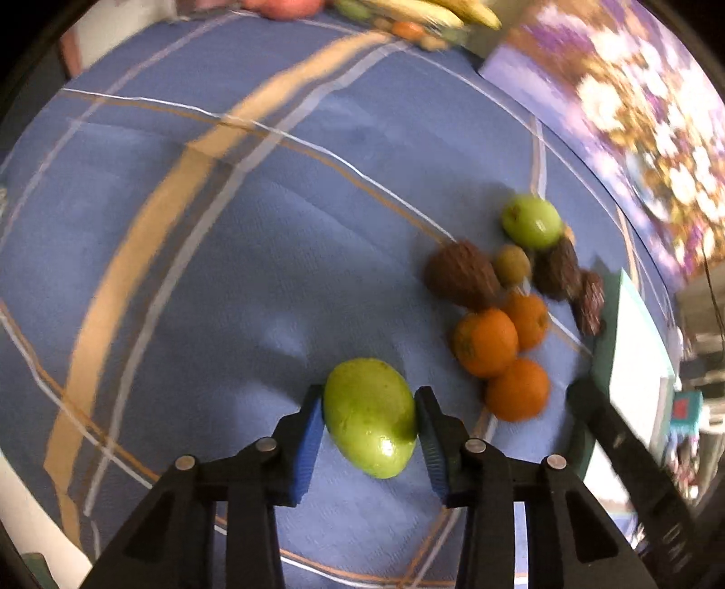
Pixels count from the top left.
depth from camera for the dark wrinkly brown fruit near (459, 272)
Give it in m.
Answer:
Approx. 0.128 m
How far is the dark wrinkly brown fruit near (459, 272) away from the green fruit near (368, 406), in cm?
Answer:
Approx. 7.7 cm
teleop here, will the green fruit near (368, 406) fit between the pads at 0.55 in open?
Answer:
No
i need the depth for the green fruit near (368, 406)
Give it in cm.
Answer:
Approx. 9.3 cm
